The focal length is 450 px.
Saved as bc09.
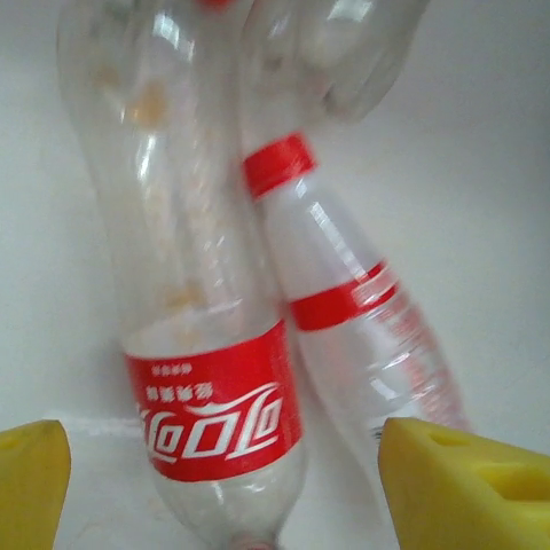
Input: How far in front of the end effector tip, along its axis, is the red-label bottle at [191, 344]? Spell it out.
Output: six centimetres
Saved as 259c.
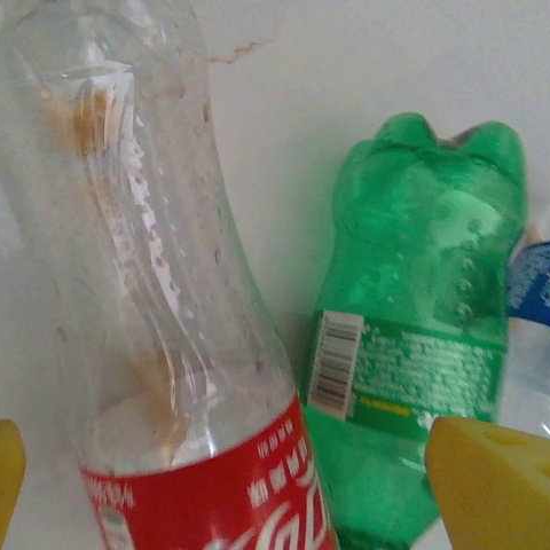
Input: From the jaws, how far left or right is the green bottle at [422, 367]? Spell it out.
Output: right: five centimetres
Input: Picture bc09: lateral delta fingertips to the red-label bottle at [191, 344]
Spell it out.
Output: left: one centimetre
